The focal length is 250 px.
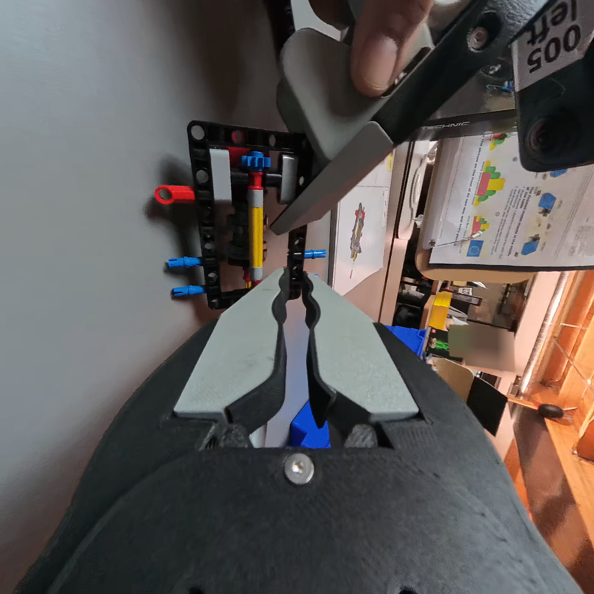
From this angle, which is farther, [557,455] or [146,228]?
[557,455]

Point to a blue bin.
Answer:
(405, 337)

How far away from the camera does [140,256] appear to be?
0.115 meters

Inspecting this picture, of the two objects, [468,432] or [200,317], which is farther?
[200,317]

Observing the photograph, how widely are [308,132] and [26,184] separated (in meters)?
0.103

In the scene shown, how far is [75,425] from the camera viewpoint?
10.8 cm

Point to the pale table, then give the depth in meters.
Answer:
[64, 161], 0.087 meters

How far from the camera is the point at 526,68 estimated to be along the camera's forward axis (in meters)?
0.132

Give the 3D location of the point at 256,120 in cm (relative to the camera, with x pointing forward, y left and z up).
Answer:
(15.3, 2.5, 10.8)

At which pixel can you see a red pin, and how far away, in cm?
(175, 194), 10.7 cm

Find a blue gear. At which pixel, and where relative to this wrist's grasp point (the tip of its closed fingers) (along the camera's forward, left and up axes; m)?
[255, 161], offset (-0.047, 0.017, 0.044)

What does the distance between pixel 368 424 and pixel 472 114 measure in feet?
1.388

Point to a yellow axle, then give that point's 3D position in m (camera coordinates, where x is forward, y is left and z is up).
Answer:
[256,238], at (0.123, 0.020, 0.029)

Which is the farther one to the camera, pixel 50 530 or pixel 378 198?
pixel 378 198

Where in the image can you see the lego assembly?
(225,205)

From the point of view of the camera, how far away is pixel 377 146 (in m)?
0.100

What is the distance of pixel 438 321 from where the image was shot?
1.893 metres

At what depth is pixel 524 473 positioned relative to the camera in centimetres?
426.5

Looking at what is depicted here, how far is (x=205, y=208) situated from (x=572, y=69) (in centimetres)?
18.2

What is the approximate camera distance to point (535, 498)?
387.1 centimetres

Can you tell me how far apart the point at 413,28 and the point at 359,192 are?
0.696ft

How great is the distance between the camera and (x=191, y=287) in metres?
0.130

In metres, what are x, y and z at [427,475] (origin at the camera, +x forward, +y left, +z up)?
(0.049, -0.026, -0.035)
